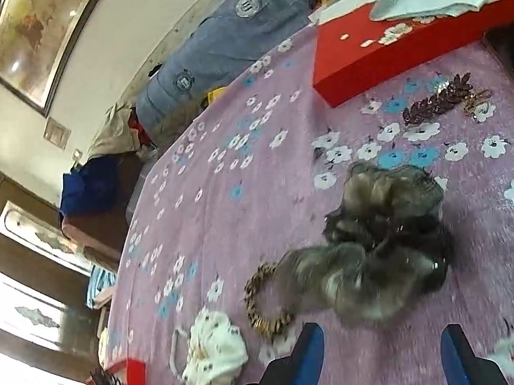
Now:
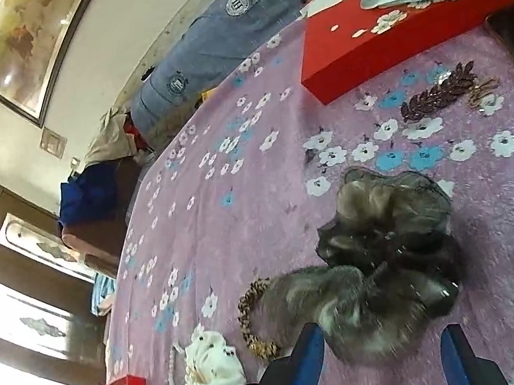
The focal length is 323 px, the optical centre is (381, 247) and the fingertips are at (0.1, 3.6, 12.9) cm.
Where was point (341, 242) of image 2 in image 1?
[346, 226]
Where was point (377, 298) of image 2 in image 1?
[376, 271]
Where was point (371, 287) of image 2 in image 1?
[372, 260]
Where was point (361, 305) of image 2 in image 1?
[363, 275]
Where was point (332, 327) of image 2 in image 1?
[337, 294]
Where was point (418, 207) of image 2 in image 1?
[415, 196]
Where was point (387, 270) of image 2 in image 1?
[386, 246]
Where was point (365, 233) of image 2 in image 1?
[368, 218]
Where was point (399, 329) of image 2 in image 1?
[395, 297]
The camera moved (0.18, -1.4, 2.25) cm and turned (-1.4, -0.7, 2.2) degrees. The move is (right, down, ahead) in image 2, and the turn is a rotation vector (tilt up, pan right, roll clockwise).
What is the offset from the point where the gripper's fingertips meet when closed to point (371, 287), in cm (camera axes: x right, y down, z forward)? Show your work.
Same point in image 1: (372, 260)
Lens distortion: small
Without the rotation = (372, 260) rotated by (1.4, 0.7, -2.2) degrees = (376, 252)
Disparity in y = 252 − 287 = -35 px
Pixels from centre = 252 − 247 = 5 px
Depth = (focal length × move down − pixels from centre × move ahead) ÷ disparity = (323 × (-1.4) − 5 × 2.25) ÷ (-35) = (-452.2 − 11.25) ÷ (-35) = -463.45 ÷ (-35) = 13.2 cm
Right of the camera = (x − centre x) × depth ÷ focal length = (371 − 381) × 13.2 ÷ 323 = -0.4 cm
Down from the camera = (y − centre y) × depth ÷ focal length = (287 − 247) × 13.2 ÷ 323 = 1.6 cm
Offset = (right, down, depth) − fingertips = (-0.4, 1.6, 13.2) − (0.1, 3.6, 12.9) = (-0.5, -2.0, 0.3) cm
If I closed now, would that point be between the fingertips? no
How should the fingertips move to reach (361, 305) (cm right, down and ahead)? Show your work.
Same point in image 1: (363, 275)
Lens distortion: small
Without the rotation = (363, 275) rotated by (1.4, 0.7, -2.2) degrees = (368, 268)
Disparity in y = 268 − 305 = -37 px
Pixels from centre = 268 − 247 = 21 px
Depth = (focal length × move down − pixels from centre × move ahead) ÷ disparity = (323 × (-1.4) − 21 × 2.25) ÷ (-37) = (-452.2 − 47.25) ÷ (-37) = -499.45 ÷ (-37) = 13.5 cm
Right of the camera = (x − centre x) × depth ÷ focal length = (361 − 381) × 13.5 ÷ 323 = -0.8 cm
Down from the camera = (y − centre y) × depth ÷ focal length = (305 − 247) × 13.5 ÷ 323 = 2.4 cm
Offset = (right, down, depth) − fingertips = (-0.8, 2.4, 13.5) − (0.1, 3.6, 12.9) = (-0.9, -1.2, 0.6) cm
If I closed now, would that point be between the fingertips? maybe
